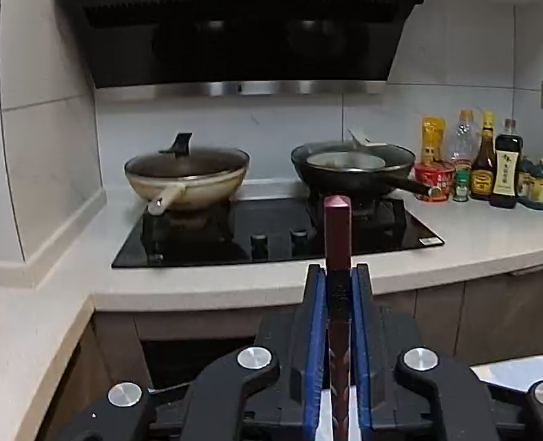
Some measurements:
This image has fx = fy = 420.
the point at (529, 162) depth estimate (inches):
46
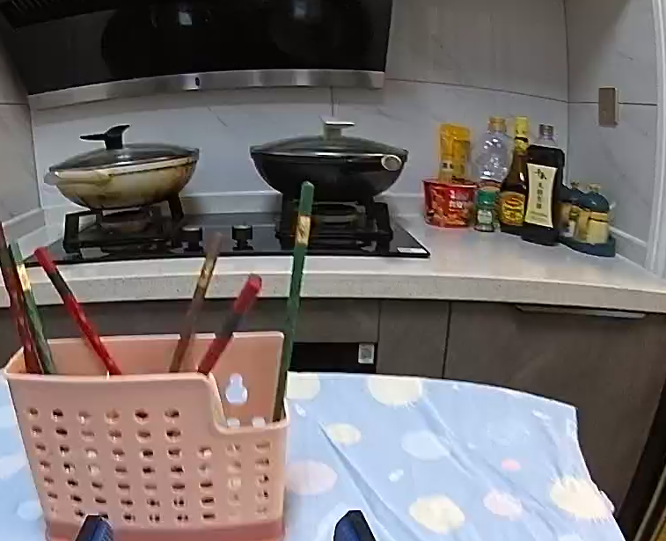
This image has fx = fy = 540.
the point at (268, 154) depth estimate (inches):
41
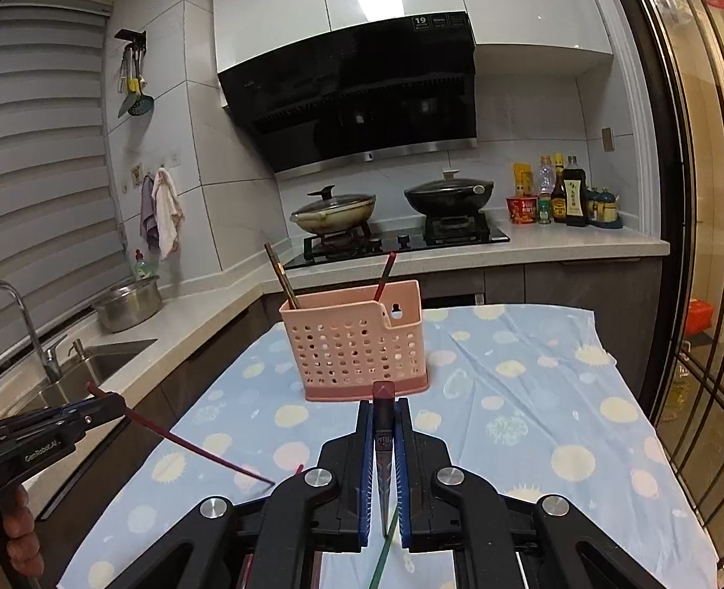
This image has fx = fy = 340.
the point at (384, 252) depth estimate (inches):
41
